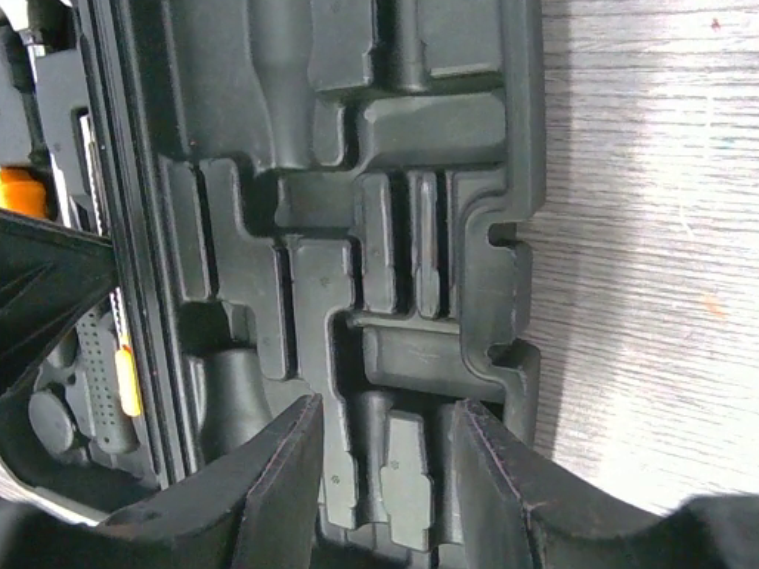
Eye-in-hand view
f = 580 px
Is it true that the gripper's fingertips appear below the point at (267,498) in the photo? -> no
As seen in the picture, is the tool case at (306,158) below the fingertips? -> no
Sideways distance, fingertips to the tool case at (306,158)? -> left 28 mm
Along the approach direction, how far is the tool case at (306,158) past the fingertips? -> approximately 89 mm
